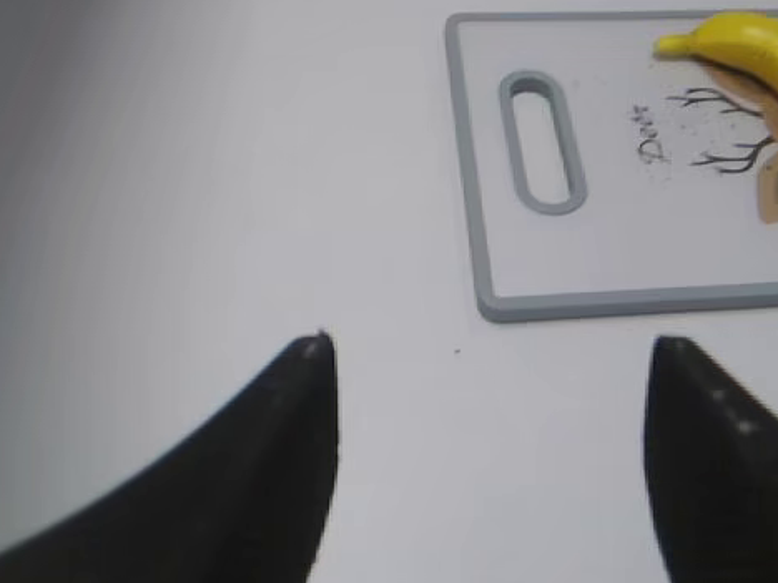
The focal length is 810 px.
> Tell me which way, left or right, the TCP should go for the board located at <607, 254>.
Right for the board located at <607, 254>.
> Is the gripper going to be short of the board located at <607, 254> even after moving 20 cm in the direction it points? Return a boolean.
True
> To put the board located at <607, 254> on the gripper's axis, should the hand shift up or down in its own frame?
The gripper should go down.
